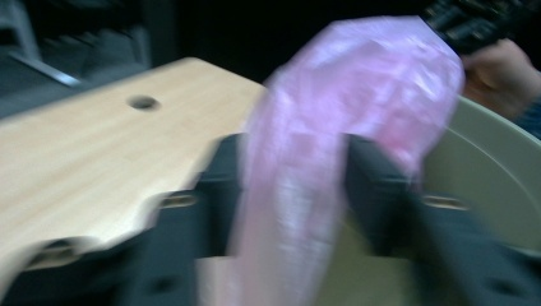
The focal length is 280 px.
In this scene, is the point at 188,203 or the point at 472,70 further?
the point at 472,70

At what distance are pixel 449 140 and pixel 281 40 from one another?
1.134 m

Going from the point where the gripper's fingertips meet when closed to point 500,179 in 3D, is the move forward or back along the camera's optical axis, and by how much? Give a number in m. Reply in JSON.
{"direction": "forward", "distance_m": 0.119}

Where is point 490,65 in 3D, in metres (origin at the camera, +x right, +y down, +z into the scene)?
(0.211, -0.084, 0.264)

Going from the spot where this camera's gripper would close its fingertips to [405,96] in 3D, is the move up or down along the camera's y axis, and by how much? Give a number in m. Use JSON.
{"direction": "up", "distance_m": 0.029}

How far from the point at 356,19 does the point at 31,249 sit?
3.811ft

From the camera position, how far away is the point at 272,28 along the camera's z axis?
1266 mm

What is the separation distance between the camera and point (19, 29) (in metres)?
1.637

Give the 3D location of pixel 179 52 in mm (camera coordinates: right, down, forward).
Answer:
(-525, -577, 1585)

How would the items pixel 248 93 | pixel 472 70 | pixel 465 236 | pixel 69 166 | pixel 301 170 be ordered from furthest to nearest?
pixel 248 93 → pixel 69 166 → pixel 472 70 → pixel 301 170 → pixel 465 236

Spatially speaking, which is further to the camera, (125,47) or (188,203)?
(125,47)

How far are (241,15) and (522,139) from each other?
4.284 feet

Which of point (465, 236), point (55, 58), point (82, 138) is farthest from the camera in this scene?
point (55, 58)

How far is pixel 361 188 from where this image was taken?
0.088m

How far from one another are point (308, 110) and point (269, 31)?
1.268 metres

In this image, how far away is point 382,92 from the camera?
131 mm

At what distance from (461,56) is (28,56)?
2.293 m

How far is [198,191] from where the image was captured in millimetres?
76

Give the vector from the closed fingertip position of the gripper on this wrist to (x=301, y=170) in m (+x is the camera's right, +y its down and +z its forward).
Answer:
(0.003, 0.005, 0.003)

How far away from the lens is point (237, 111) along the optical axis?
54.3cm

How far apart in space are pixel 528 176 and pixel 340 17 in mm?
1056

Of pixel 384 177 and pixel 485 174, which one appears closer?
pixel 384 177

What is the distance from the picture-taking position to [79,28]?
2137 mm

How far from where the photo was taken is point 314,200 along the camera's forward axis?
113 mm

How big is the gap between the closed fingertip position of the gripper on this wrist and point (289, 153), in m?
0.006

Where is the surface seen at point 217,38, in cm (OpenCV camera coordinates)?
(-27.7, -59.7, 143.9)

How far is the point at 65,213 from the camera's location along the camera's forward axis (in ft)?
0.989
